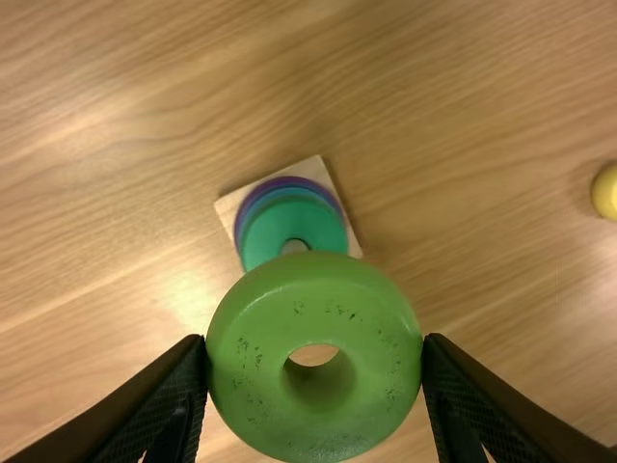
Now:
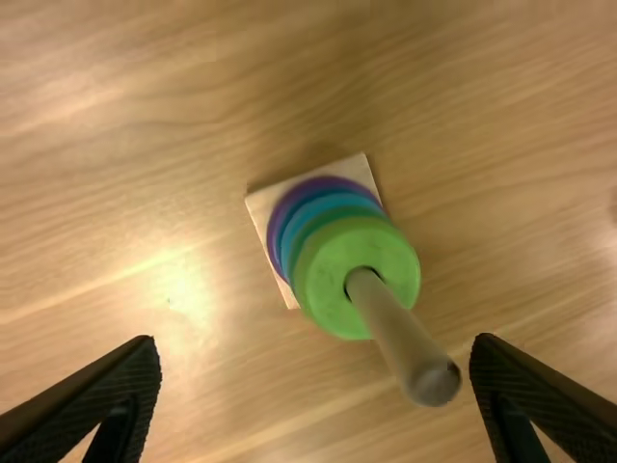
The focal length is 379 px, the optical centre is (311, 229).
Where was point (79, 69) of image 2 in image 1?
[66, 100]
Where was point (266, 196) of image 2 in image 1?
[233, 199]
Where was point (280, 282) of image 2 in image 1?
hidden
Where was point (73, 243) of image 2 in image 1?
[68, 252]
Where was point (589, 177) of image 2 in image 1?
[542, 162]
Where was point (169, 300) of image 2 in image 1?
[153, 300]
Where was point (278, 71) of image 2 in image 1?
[239, 88]
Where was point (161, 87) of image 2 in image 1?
[137, 109]
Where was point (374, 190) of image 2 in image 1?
[331, 188]
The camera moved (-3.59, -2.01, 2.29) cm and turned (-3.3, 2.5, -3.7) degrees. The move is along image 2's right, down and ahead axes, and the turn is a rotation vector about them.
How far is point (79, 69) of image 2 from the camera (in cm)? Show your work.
Same point in image 1: (66, 100)
Lens distortion: small
Corrected for the turn = (66, 100) rotated by (3.3, -2.5, 3.7) degrees = (46, 54)
Parallax in x = 46 − 79 = -33 px
Pixels from centre = 46 − 311 = -265 px
Depth = (focal length × move right − pixels from centre × move ahead) / parallax = (379 × (-3.59) − (-265) × 2.29) / (-33) = (-1360.61 − (-606.85)) / (-33) = -753.76 / (-33) = 22.8 cm
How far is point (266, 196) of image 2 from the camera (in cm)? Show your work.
Same point in image 1: (233, 199)
Lens distortion: small
Corrected for the turn = (233, 199) rotated by (3.3, -2.5, 3.7) degrees = (218, 171)
Parallax in x = 218 − 266 = -48 px
Pixels from centre = 218 − 311 = -93 px
Depth = (focal length × move right − pixels from centre × move ahead) / parallax = (379 × (-3.59) − (-93) × 2.29) / (-48) = (-1360.61 − (-212.97)) / (-48) = -1147.64 / (-48) = 23.9 cm
